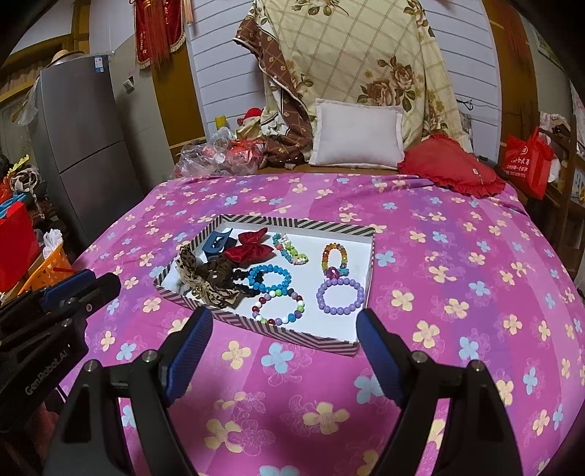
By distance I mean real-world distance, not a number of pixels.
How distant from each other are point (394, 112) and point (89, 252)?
53.63 inches

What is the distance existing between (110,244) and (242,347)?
0.600 metres

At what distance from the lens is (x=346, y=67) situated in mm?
714

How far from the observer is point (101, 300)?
0.109 meters

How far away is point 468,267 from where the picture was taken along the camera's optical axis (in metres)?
0.293

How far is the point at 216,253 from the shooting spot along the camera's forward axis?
39.3cm

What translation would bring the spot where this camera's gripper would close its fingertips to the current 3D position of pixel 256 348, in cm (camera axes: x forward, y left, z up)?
(13.1, 3.3, -8.5)

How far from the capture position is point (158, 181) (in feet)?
5.080

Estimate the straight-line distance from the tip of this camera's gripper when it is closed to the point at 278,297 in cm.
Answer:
19.5

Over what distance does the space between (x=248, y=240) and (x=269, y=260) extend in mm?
65

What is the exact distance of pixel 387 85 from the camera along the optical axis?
72.0 centimetres

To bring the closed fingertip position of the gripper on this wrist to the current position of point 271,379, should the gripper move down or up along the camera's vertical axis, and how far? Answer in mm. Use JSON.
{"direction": "down", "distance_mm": 110}

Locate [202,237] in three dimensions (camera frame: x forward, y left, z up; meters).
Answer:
(0.432, 0.162, 0.027)

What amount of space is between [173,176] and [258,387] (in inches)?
42.51

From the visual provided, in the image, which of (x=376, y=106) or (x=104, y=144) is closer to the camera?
(x=376, y=106)

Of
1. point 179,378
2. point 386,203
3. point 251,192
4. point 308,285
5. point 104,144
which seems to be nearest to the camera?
point 179,378

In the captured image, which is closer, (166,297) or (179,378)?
(179,378)

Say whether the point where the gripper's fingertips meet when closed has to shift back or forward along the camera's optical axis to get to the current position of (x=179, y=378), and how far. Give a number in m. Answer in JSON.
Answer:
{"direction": "back", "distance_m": 0.058}

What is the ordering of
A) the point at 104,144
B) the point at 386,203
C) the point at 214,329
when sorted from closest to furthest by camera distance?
the point at 214,329 → the point at 386,203 → the point at 104,144

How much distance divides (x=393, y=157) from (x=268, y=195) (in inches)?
21.50

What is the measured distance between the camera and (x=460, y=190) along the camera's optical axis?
500 millimetres

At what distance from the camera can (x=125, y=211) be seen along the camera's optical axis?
47.25 inches

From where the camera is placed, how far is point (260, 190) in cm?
66.0

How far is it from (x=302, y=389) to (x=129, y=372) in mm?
198

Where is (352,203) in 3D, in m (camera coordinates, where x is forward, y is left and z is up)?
(0.506, -0.167, 0.112)

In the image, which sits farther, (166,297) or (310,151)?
(310,151)

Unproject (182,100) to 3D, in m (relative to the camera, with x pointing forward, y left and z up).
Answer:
(1.063, 0.618, 0.933)
